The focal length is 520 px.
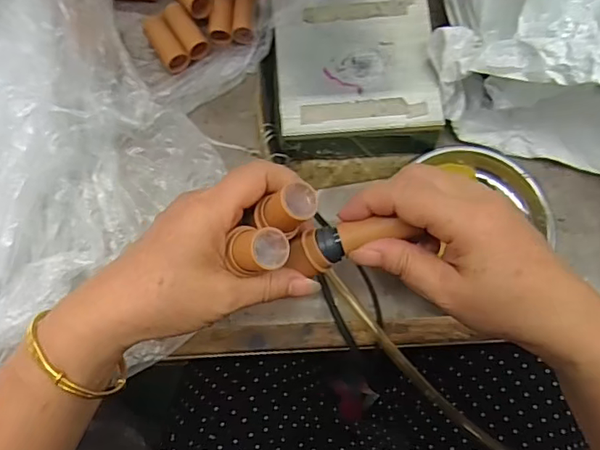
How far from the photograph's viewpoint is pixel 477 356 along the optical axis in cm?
49.2

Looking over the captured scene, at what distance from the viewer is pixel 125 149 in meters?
0.399

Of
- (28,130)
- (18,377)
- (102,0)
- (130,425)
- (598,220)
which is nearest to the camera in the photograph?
(18,377)

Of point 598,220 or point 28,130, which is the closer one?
point 28,130

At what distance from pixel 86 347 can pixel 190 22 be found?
0.308m

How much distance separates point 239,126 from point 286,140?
0.178ft

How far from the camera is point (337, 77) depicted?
401mm

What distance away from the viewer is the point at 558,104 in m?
0.432

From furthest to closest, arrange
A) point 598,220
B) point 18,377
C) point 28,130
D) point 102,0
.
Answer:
point 598,220, point 102,0, point 28,130, point 18,377

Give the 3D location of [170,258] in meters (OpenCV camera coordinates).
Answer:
(-0.063, 0.017, 0.251)

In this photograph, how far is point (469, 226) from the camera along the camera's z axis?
24.9 cm

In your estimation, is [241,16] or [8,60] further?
[241,16]

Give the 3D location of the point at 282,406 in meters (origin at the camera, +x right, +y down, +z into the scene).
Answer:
(-0.016, 0.168, 0.468)

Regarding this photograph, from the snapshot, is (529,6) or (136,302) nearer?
(136,302)

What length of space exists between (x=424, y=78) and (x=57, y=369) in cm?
32.1

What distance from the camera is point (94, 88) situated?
0.388 meters

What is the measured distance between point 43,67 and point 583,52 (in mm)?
365

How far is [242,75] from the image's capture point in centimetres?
45.2

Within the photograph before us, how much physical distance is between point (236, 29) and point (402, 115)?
164 millimetres

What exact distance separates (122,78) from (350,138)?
17.7 cm

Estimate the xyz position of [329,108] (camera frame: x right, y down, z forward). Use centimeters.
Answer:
(2.2, -8.7, 39.4)

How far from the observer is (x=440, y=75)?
39.9 centimetres

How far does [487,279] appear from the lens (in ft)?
0.814
